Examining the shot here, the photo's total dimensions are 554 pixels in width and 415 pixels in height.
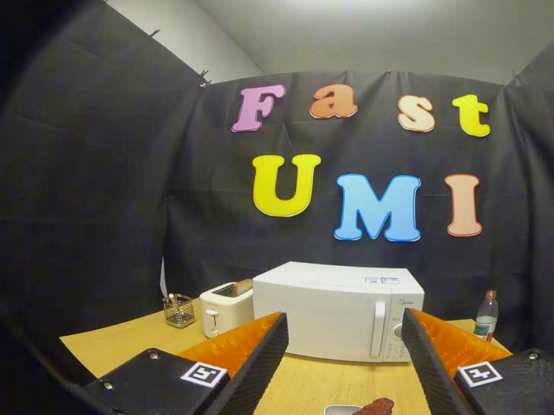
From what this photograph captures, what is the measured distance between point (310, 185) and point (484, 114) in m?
0.971

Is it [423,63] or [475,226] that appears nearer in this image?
[475,226]

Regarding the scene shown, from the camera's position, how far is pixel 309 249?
97.4 cm

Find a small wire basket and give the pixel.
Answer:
(179, 310)

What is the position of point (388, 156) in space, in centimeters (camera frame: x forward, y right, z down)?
(95.2, 45.6, -25.5)

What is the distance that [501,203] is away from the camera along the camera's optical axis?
0.724 m

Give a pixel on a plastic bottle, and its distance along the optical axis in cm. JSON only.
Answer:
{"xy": [485, 316], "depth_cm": 40.1}

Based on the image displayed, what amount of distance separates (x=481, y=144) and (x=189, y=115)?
1521mm

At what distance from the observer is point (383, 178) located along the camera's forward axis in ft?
3.072

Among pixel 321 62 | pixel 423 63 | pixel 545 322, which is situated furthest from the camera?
pixel 321 62

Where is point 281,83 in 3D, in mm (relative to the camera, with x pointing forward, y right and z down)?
(1229, -20, -777)

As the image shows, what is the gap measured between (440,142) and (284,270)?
35.32 inches

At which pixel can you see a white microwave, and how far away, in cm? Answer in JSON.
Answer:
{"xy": [338, 310], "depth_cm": 49.2}

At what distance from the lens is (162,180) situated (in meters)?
1.159

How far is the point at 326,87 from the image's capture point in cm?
113.8

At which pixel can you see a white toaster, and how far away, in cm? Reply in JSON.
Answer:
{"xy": [226, 308], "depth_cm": 58.7}

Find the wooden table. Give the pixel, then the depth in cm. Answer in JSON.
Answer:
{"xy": [304, 397], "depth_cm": 34.7}

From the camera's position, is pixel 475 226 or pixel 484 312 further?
pixel 475 226

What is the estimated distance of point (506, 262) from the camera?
662 millimetres

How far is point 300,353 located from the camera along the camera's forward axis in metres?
0.517

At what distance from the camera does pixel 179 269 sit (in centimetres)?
114.2

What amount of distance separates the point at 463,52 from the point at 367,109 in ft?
6.149
